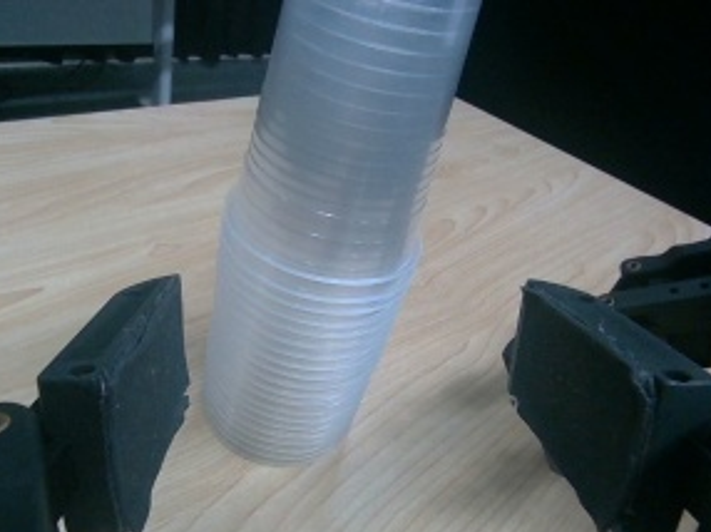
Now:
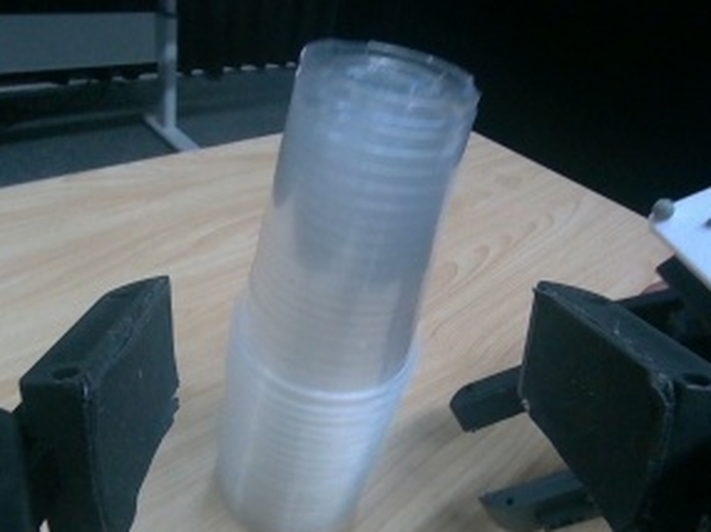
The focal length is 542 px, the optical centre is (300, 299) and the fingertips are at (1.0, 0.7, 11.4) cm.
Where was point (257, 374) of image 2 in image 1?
[249, 260]
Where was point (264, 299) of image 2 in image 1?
[258, 190]
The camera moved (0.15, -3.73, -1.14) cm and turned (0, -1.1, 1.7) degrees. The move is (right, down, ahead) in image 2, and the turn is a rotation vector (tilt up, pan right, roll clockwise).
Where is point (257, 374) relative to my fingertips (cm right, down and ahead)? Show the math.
Match in image 1: (249, 260)
Lens distortion: small
Without the rotation = (249, 260) rotated by (0, 1.1, -1.7) degrees = (258, 261)
Shift in y = 261 - 374 = -113 px
Pixels from centre = 261 - 299 = -38 px
Depth = (focal length · move down - pixels from centre · move ahead) / shift = (542 · (-3.73) - (-38) · (-1.14)) / (-113) = (-2021.66 - 43.32) / (-113) = -2064.98 / (-113) = 18.3 cm
Right of the camera = (x - centre x) · depth / focal length = (257 - 300) · 18.3 / 542 = -1.5 cm
Down from the camera = (y - centre y) · depth / focal length = (374 - 299) · 18.3 / 542 = 2.5 cm
Offset = (right, down, depth) - fingertips = (-1.5, 2.5, 18.3) - (1.0, 0.7, 11.4) = (-2.5, 1.8, 6.9) cm
Is that point where the fingertips would close? no
